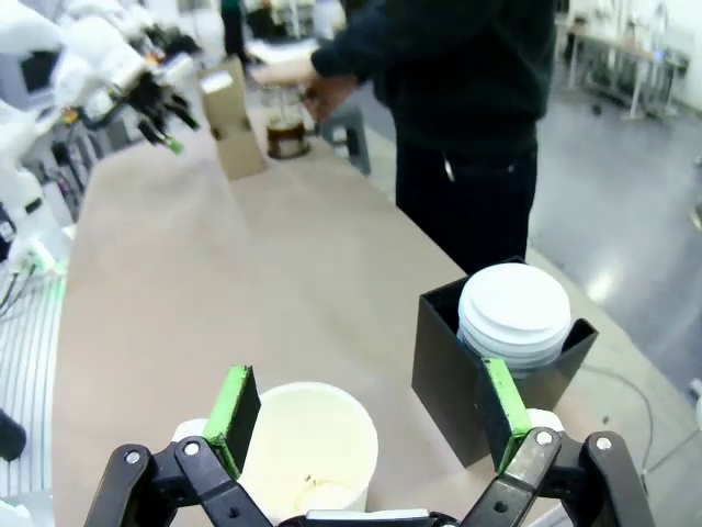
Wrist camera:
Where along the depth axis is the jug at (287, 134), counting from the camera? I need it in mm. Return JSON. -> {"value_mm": 813}
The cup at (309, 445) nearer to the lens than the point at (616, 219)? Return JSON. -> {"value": true}
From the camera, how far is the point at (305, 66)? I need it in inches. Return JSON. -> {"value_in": 24}
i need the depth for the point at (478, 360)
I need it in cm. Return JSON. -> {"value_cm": 28}
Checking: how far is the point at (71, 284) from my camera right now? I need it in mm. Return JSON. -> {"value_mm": 585}
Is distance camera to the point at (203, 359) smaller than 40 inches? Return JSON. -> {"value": true}
